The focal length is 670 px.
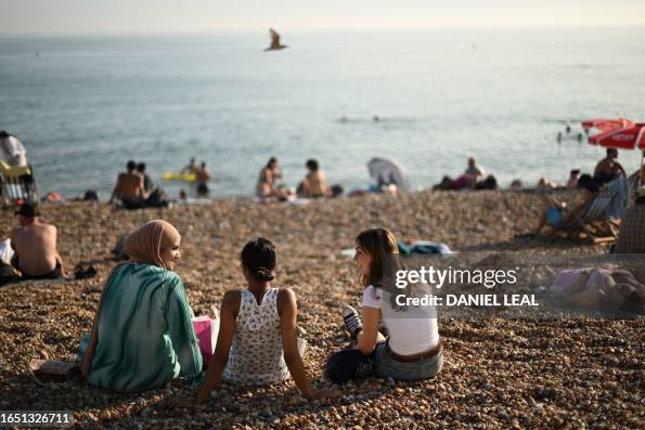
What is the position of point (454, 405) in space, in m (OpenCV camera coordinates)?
(0.78, 1.13, 3.96)

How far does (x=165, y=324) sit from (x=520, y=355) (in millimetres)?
2508

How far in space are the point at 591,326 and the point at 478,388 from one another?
1594mm

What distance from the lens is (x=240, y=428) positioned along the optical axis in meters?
3.73

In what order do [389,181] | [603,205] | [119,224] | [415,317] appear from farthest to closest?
[389,181], [119,224], [603,205], [415,317]

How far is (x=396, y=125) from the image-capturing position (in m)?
44.8

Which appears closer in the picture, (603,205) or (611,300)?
(611,300)

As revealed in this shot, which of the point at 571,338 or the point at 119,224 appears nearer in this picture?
the point at 571,338

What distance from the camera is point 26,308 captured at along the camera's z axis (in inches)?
247

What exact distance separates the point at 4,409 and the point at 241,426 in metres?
1.49

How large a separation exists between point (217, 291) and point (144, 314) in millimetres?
3244

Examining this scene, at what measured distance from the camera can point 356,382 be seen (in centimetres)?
430

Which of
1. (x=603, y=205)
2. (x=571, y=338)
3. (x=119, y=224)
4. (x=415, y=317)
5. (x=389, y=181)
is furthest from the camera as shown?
(x=389, y=181)

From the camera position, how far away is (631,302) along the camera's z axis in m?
5.50

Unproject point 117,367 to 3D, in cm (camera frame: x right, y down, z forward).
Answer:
(-129, 96, 420)

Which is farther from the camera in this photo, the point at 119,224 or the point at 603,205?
the point at 119,224

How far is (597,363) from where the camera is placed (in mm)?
4546

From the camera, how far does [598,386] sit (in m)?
4.15

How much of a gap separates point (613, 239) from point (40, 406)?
8.36 m

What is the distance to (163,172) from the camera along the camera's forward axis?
28.3m

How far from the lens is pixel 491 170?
28221mm

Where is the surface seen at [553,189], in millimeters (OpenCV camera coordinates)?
(4842, -546, 13986)

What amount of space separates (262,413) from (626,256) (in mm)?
4796
